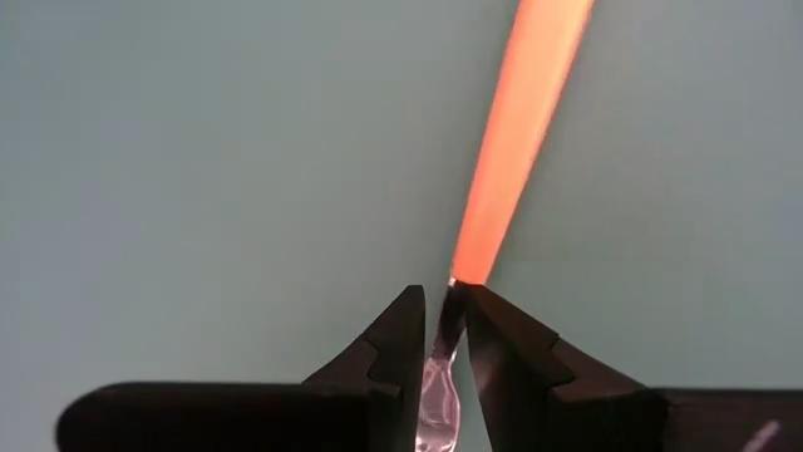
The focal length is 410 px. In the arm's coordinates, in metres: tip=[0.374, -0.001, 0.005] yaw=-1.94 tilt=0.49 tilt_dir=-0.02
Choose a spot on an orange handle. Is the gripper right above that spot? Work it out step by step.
Orange handle: pixel (550, 19)
Spot straight below the gripper: (446, 298)
Gap right in the image ≈ 0.031 m
Gap up in the image ≈ 0.076 m
Image right, in the arm's axes = (cos(yaw), sin(yaw)) = (cos(-1.94), sin(-1.94)) = (-0.361, -0.933)
Image up, in the arm's axes = (-sin(yaw), cos(yaw)) = (0.933, -0.361)
Move = gap right × image right + gap up × image up = 0.031 × (-0.361, -0.933) + 0.076 × (0.933, -0.361) = (0.060, -0.056) m
Target = tip + move = (0.374, -0.001) + (0.060, -0.056) = (0.434, -0.057) m
Distance to move = √(0.060² + (-0.056)²) = 0.082 m
Lined up (within 0.02 m)? 0.082 ≥ 0.02, so no
